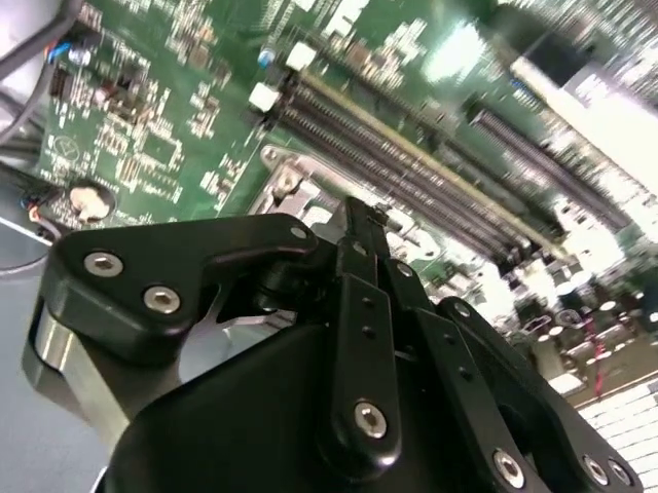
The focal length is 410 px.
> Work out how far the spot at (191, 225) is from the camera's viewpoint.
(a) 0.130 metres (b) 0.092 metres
b
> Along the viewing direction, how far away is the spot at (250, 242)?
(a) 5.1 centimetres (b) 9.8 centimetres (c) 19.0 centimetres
b
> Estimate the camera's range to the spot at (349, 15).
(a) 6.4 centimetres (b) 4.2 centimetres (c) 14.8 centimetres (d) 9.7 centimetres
c
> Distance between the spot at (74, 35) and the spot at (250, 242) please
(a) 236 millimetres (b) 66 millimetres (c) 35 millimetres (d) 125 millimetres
d
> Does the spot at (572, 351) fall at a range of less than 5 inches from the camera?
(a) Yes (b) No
b
